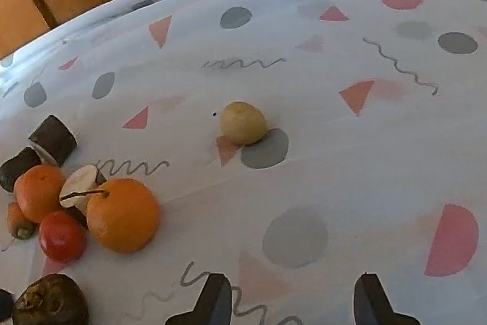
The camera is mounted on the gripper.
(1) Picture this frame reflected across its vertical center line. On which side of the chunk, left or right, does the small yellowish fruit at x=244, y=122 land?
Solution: Left
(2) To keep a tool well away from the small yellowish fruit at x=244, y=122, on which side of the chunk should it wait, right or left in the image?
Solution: Left
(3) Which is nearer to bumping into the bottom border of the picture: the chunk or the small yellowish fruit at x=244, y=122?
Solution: The chunk
